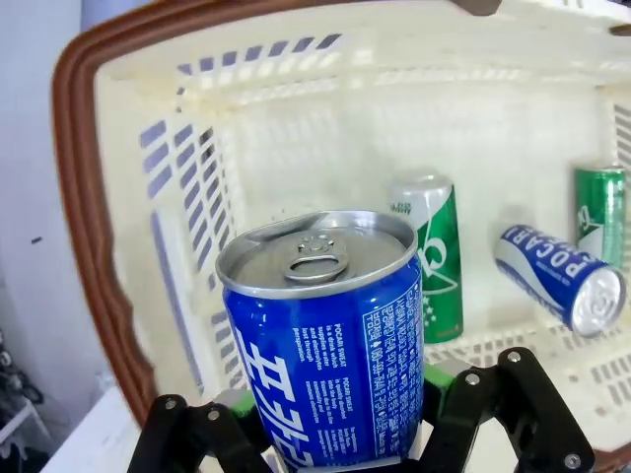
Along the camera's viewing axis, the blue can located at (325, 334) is 8.1 cm out.
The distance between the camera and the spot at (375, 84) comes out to 26.3 cm.
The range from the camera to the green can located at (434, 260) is 25.7 cm.
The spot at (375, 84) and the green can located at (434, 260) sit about 14.6 cm from each other.
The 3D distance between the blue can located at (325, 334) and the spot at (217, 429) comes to 4.7 cm.
